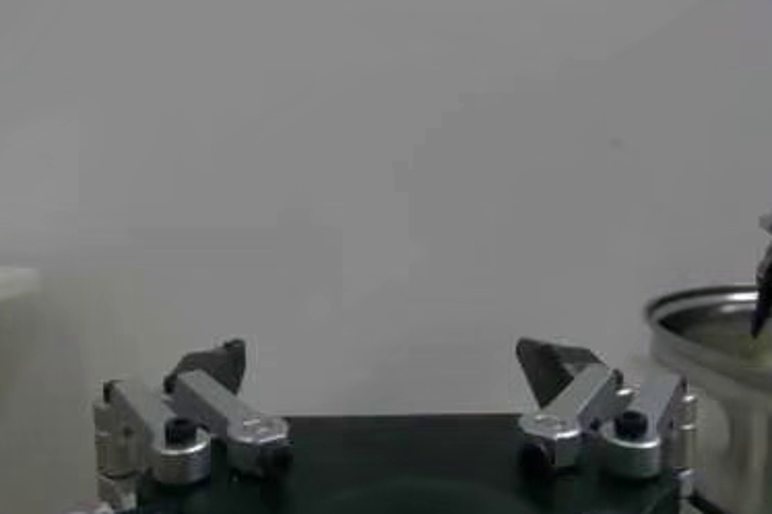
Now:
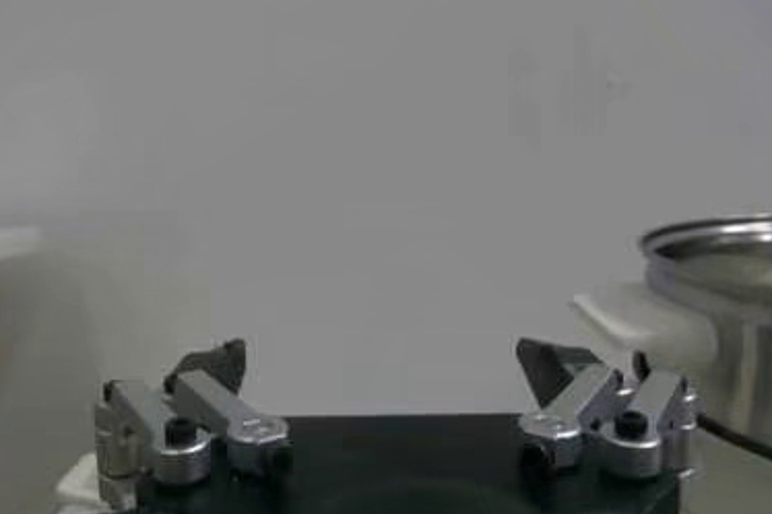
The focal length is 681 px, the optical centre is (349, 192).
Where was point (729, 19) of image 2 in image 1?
[737, 79]
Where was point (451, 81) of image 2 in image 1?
[455, 133]
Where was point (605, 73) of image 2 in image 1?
[611, 129]
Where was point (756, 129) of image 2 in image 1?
[763, 190]
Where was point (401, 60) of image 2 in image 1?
[406, 111]
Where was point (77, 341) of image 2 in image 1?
[68, 384]
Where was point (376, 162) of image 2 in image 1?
[378, 211]
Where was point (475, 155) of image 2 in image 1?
[479, 208]
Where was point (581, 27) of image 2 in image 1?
[587, 83]
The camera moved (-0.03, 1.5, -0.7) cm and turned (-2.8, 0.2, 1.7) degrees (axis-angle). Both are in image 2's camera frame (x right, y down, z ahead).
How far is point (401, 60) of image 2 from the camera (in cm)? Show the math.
Match in image 1: (406, 111)
Lens distortion: small
Corrected for the turn = (406, 111) rotated by (2.8, -0.2, -1.7) degrees = (401, 75)
Parallax in y = 75 - 60 = 15 px
Pixels from centre = 75 - 192 = -117 px
Depth = (focal length * move down - pixels from centre * move ahead) / parallax = (681 * 1.5 - (-117) * (-0.7)) / 15 = (1021.5 - 81.9) / 15 = 939.6 / 15 = 62.6 cm
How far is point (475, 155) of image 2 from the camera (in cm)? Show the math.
Match in image 1: (479, 208)
Lens distortion: small
Corrected for the turn = (479, 208) rotated by (2.8, -0.2, -1.7) degrees = (476, 171)
Parallax in y = 171 - 155 = 16 px
Pixels from centre = 171 - 192 = -21 px
Depth = (focal length * move down - pixels from centre * move ahead) / parallax = (681 * 1.5 - (-21) * (-0.7)) / 16 = (1021.5 - 14.7) / 16 = 1006.8 / 16 = 62.9 cm
